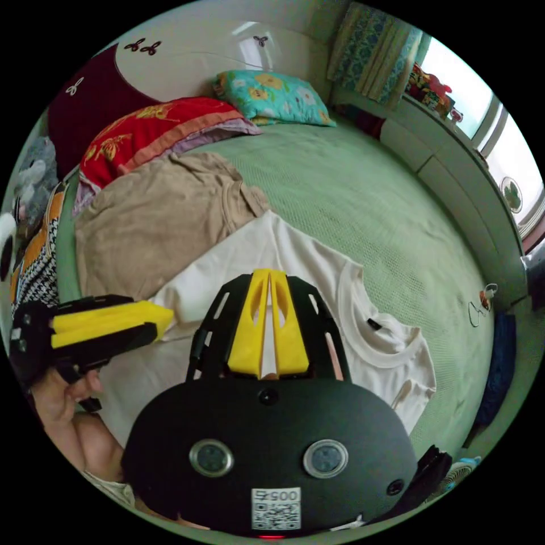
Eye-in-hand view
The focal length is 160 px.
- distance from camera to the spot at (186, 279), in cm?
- 21.1 cm
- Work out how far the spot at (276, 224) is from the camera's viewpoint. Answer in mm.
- 272 mm
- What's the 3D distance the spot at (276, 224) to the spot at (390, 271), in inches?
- 10.9 in
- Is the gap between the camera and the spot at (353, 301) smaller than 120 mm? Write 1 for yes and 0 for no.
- 0
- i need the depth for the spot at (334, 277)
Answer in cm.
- 25.6 cm
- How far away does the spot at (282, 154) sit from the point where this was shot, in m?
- 0.432 m
